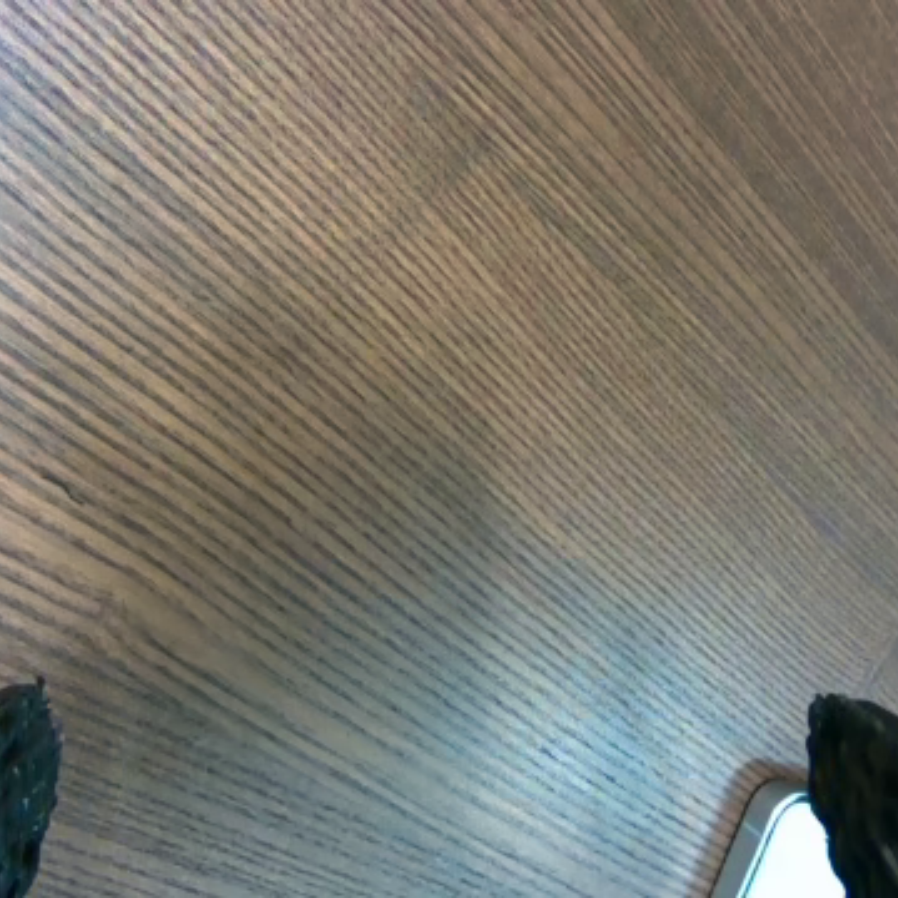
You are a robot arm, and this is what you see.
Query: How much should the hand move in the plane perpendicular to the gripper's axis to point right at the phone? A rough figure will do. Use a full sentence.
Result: The horizontal and vertical correction to target the phone is 8 cm to the right and 9 cm down.
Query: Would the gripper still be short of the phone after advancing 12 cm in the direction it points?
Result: no
